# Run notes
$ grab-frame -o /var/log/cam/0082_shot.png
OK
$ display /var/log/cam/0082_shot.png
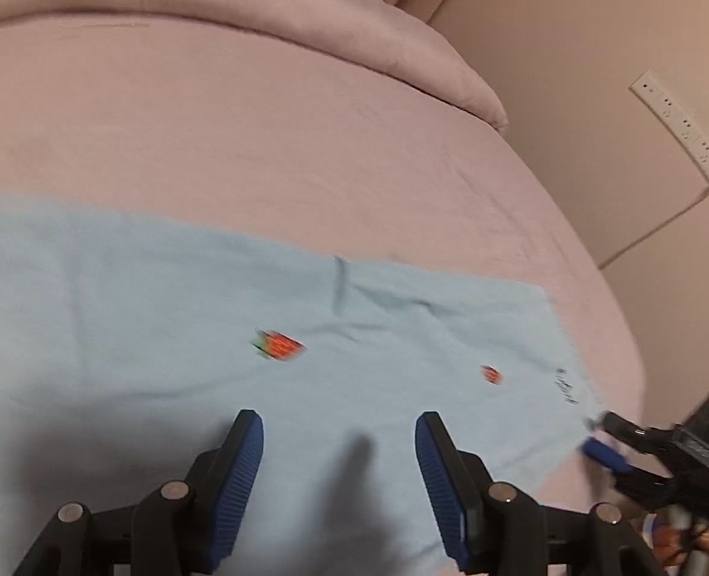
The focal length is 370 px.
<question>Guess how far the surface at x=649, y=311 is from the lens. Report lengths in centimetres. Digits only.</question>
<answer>85.4</answer>
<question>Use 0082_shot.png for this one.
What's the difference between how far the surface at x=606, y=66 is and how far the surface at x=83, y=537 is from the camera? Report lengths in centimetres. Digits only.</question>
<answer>79.1</answer>
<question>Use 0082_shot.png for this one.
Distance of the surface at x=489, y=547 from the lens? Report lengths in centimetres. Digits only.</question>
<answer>5.9</answer>
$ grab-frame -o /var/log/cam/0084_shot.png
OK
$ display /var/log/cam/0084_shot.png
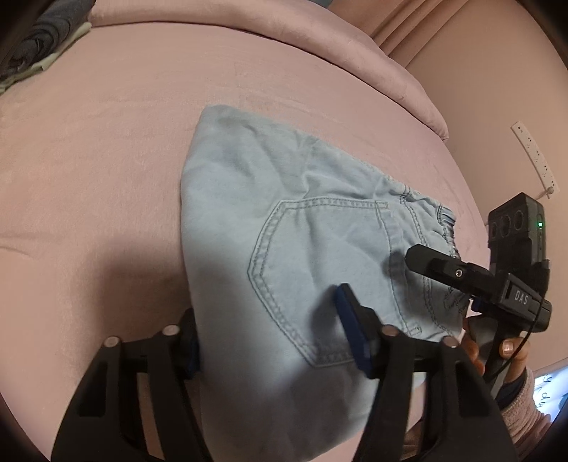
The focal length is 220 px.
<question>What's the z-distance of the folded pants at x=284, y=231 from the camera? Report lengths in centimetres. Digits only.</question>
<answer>12.7</answer>
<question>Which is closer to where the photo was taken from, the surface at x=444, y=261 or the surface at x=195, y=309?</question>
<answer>surface at x=195, y=309</answer>
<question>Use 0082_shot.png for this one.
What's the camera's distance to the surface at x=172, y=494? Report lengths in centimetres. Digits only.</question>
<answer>6.3</answer>
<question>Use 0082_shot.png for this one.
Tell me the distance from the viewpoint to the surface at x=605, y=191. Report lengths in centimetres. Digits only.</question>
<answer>93.5</answer>
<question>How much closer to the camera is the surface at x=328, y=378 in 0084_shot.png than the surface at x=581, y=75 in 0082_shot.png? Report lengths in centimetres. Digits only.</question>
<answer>81.3</answer>
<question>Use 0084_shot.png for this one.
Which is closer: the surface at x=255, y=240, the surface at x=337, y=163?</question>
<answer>surface at x=255, y=240</answer>
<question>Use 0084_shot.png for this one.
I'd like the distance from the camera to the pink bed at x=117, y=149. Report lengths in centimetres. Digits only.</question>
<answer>12.0</answer>
